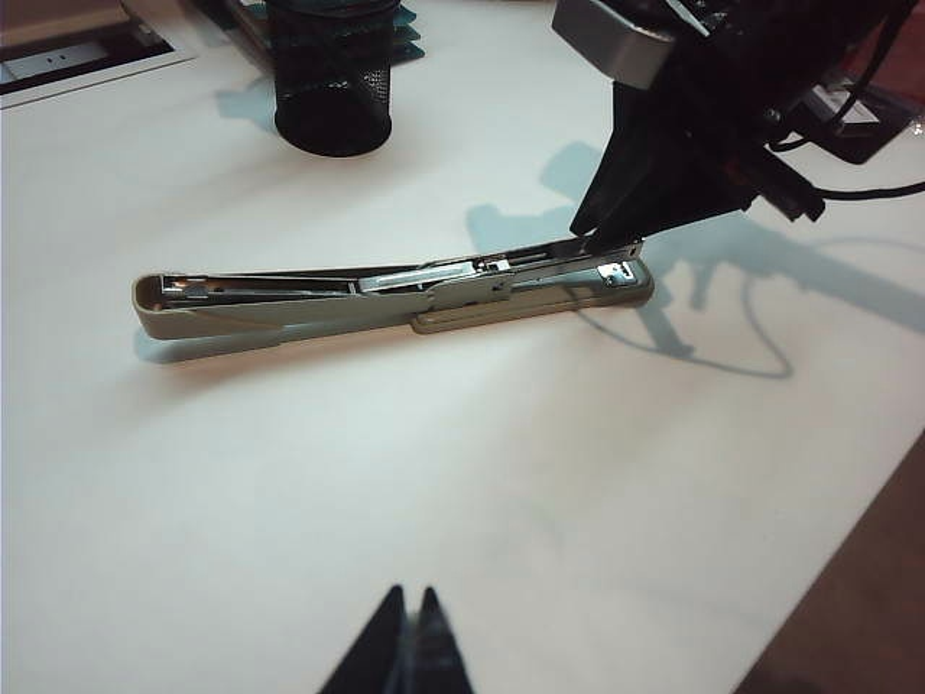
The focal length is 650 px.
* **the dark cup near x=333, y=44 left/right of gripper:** left
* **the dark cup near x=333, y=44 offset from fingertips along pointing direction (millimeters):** 402
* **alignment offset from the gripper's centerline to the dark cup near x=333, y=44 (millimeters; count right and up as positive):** -86, 45
